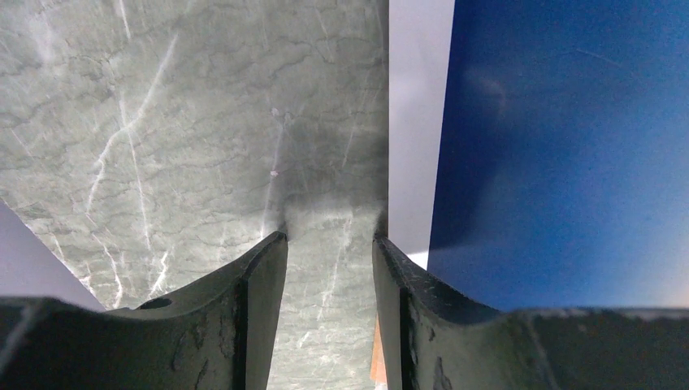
Find the distance between the spot at (325,369) and the camera. (Unit: meters) -> 0.231
How much further from the camera does the spot at (332,101) appear to be than the spot at (448,360)? (Unit: meters) -> 0.061
the depth at the spot at (231,179)? (Unit: meters) -> 0.136
